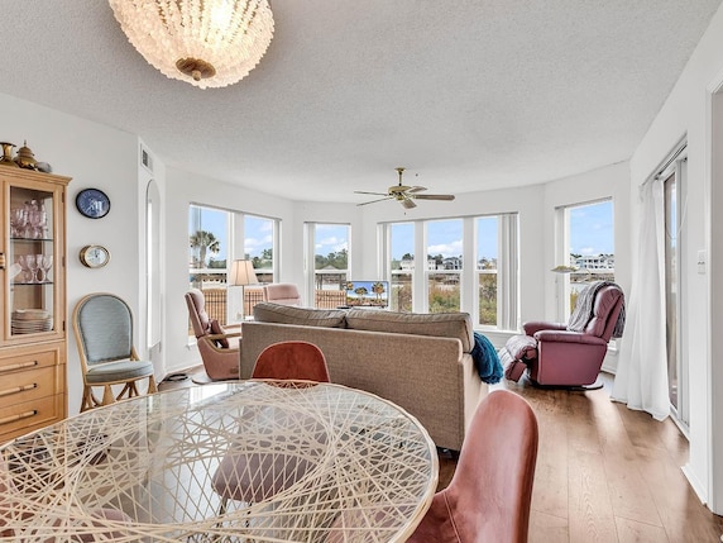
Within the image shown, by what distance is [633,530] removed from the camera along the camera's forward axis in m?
1.73

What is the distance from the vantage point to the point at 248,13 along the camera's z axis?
46.7 inches

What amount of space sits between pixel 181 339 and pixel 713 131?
500 cm

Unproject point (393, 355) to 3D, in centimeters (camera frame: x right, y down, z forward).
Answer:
(22, 57, 251)

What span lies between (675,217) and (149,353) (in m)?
4.86

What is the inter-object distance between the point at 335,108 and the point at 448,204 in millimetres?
3708

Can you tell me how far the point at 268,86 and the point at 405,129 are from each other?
4.08ft

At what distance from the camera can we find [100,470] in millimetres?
1098

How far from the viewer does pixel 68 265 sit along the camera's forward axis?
114 inches

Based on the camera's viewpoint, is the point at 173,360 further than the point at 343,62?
Yes

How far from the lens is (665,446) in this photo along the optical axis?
2541mm

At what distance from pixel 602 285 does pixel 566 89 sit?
2.25 metres

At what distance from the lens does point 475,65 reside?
217 centimetres

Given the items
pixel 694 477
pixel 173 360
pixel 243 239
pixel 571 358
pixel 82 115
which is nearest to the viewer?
pixel 694 477

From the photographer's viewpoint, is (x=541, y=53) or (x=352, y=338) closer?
(x=541, y=53)

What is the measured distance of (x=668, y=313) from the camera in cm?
309

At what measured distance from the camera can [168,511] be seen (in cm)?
127

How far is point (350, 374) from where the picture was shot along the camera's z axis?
2628 millimetres

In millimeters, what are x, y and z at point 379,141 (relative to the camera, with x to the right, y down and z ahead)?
(168, -1213, 3434)

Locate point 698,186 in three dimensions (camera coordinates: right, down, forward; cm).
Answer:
(185, -46, 206)

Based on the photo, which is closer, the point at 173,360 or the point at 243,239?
the point at 173,360

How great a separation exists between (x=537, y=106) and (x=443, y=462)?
2.57 m

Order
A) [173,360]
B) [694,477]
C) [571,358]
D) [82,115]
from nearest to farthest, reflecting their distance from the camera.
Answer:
[694,477], [82,115], [571,358], [173,360]
